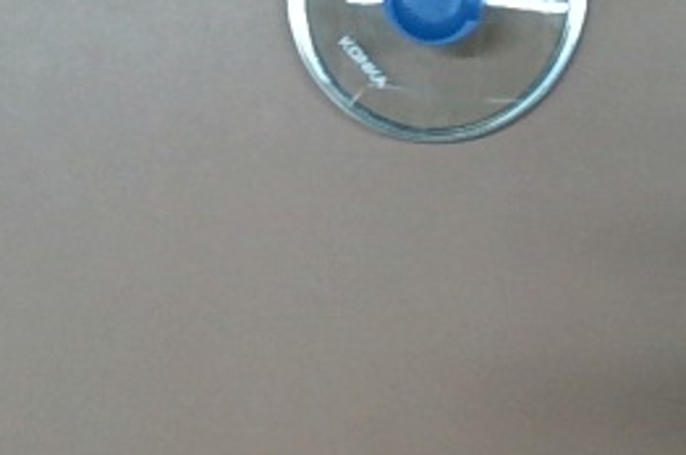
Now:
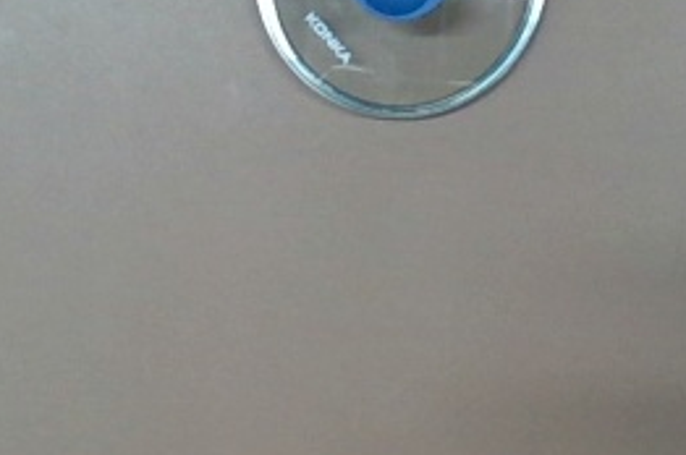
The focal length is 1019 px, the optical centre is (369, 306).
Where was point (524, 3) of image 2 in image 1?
[563, 21]
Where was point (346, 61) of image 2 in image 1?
[382, 84]
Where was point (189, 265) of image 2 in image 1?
[224, 291]
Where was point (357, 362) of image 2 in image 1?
[394, 387]
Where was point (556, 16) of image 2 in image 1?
[595, 35]
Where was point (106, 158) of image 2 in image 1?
[139, 184]
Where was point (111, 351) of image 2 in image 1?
[146, 377]
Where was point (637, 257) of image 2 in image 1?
[679, 280]
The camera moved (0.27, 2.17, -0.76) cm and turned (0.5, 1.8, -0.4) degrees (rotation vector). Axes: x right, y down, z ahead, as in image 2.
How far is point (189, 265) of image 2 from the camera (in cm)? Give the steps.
Match in image 1: (224, 291)
Lens distortion: small
Corrected for the turn = (224, 291) rotated by (-0.5, -1.8, 0.4) degrees = (191, 299)
Shift in y = 299 - 265 = 34 px
Pixels from centre = 299 - 306 = -7 px
Depth = (focal length × move down - pixels from centre × move ahead) / shift = (1019 × 2.17 - (-7) × (-0.76)) / 34 = (2211.23 - 5.32) / 34 = 2205.91 / 34 = 64.9 cm
